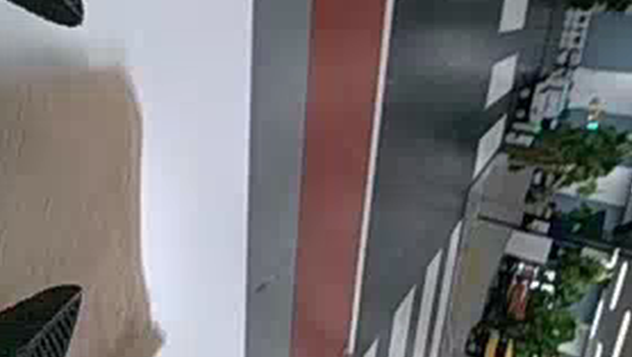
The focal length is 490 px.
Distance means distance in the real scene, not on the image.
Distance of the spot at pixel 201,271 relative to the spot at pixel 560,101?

9359 mm

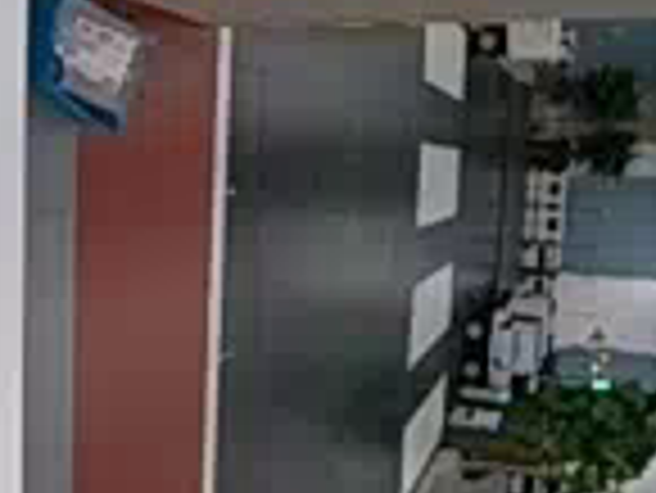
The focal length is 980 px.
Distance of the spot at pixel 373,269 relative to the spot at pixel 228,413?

2167 mm

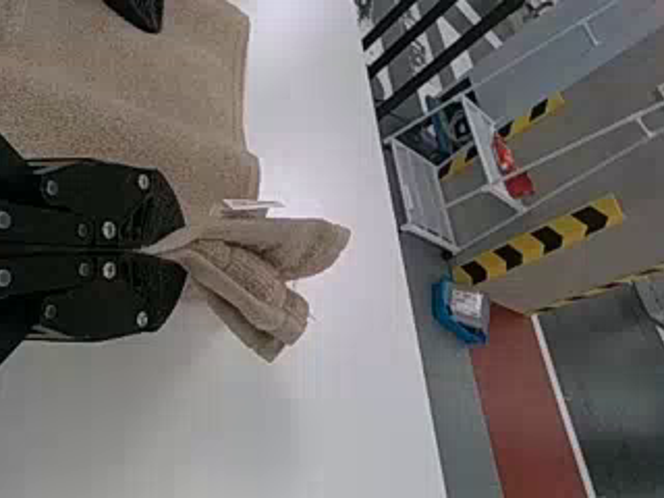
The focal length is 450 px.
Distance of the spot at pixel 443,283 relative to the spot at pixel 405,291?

1680 mm

